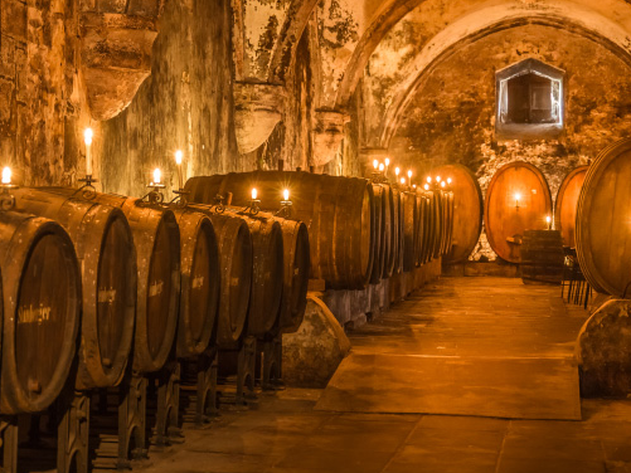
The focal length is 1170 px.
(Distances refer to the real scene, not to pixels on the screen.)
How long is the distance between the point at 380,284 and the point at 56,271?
26.0ft

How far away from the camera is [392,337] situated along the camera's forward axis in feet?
32.6

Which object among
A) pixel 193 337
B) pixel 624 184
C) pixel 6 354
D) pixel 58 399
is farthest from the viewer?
pixel 624 184

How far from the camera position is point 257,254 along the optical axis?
6947 millimetres

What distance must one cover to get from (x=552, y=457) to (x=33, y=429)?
247cm

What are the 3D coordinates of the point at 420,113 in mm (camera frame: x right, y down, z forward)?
(2071, -2436, 23218)

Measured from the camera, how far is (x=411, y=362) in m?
7.82

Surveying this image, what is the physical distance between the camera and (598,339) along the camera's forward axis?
24.7 feet

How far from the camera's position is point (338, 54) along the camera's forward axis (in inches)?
698

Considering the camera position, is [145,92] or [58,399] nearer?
[58,399]

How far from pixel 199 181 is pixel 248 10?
3.52 m

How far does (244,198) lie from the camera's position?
915 cm

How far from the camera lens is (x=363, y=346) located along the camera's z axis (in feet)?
30.1

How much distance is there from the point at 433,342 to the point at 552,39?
14567mm

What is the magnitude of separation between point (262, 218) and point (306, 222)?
6.88 ft

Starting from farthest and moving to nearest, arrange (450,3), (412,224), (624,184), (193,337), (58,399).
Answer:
(450,3) > (412,224) > (624,184) > (193,337) > (58,399)

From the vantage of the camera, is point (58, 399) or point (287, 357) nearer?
point (58, 399)

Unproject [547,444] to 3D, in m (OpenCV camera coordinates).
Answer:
(1.16, 1.04, 5.99)

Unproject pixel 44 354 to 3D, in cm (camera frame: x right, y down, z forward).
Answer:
(-95, 41, 414)

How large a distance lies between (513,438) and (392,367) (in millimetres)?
1633

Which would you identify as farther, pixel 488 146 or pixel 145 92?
pixel 488 146

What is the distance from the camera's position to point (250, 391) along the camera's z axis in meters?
7.08

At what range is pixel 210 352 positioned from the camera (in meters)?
6.37
